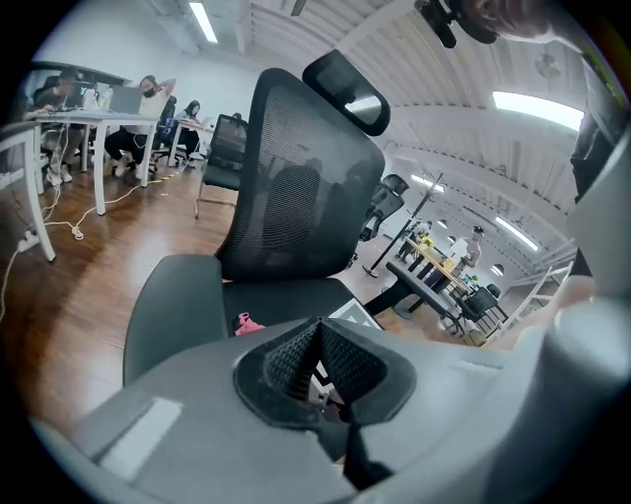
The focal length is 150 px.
Input: Which one is farther, camera-wise: the seat at column 285, row 300 or the spot at pixel column 268, row 213?
Output: the seat at column 285, row 300
Input: Please compare the cloth at column 247, row 324 and the spot at pixel column 311, row 271 and say which is nearer to the camera.
Output: the cloth at column 247, row 324
Input: Give the 3D distance separating the seat at column 285, row 300 and the cloth at column 247, row 324. Measure in meters.
Output: approx. 0.145 m
Input: If I'm looking through this camera, how far away is the spot at pixel column 247, row 140 (meters)?
Output: approx. 0.249 m
